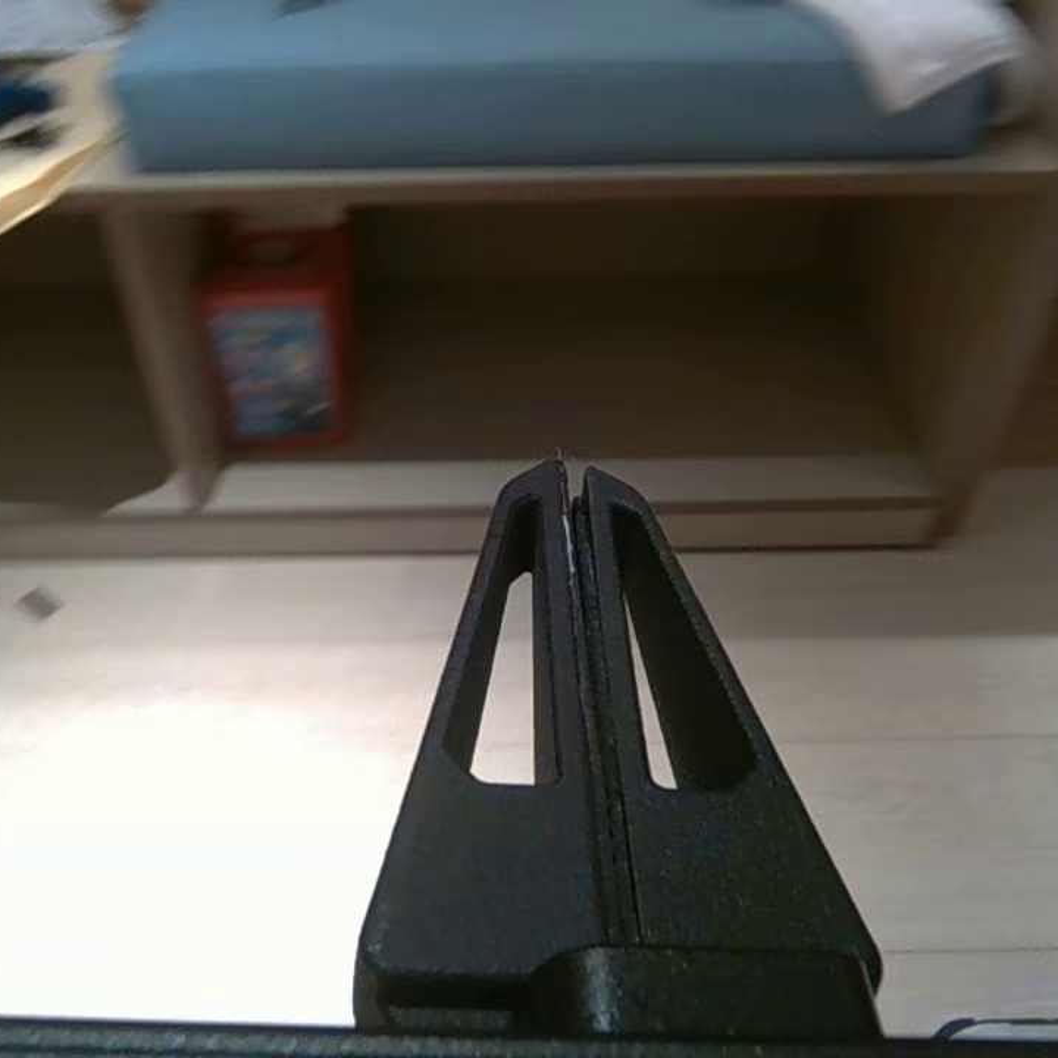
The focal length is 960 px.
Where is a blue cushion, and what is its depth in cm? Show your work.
Location: (356, 83)
Opposite edges: (113, 86), (858, 74)
Size in the image = sqrt((858 - 113)**2 + (86 - 74)**2) = 745 px
Actual size ~ 58.5 cm
Distance from the camera = focal length * actual size / size in the image = 960 * 58.5 / 745 = 75.4 cm
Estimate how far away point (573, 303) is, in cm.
127.8
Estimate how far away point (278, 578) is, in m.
1.04
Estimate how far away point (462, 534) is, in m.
1.03
